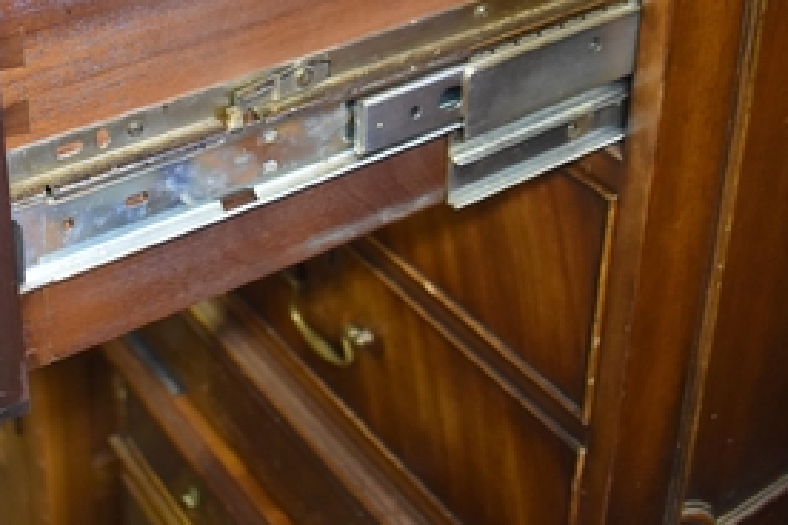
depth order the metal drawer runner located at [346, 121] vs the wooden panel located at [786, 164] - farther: The wooden panel.
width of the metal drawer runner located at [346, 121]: 6 centimetres.
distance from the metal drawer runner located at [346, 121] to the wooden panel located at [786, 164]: 32 centimetres.
